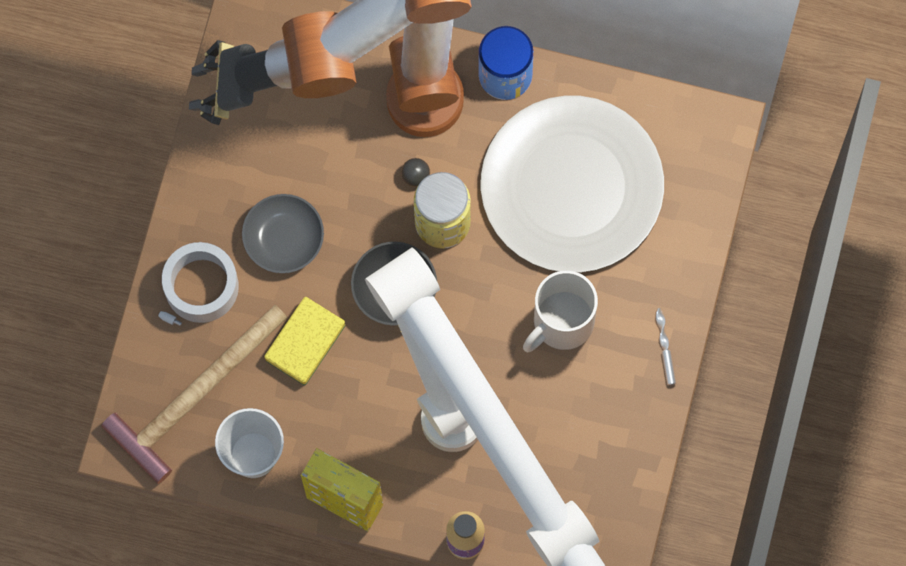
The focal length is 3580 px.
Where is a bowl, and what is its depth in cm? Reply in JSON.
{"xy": [282, 233], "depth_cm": 487.8}
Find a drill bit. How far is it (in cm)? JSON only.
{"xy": [665, 351], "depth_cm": 482.7}
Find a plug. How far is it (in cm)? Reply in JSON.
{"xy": [169, 318], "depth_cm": 484.3}
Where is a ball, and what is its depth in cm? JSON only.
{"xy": [415, 171], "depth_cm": 486.1}
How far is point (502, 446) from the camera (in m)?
4.474
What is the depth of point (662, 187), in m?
4.877
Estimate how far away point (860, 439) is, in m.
5.451
